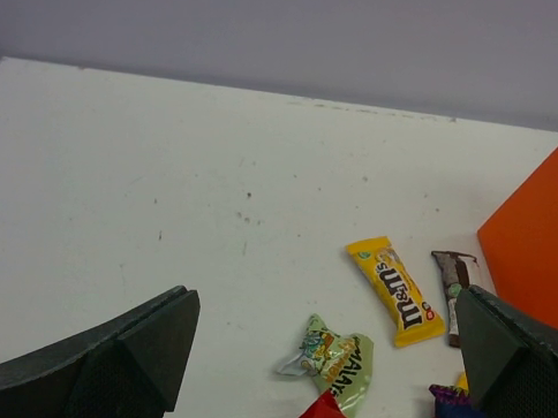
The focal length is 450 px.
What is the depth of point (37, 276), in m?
0.43
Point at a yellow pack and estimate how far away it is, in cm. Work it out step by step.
Location: (420, 324)
Edges: (371, 238), (423, 340)
Size in pixels = sqrt((423 - 371)**2 + (340 - 238)**2) = 114 px
True size ~ 13.4 cm
Distance from the camera = focal length * true size / size in pixels = 450 * 13.4 / 114 = 52.9 cm
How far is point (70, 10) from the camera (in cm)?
54.5
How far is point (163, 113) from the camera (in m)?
0.59
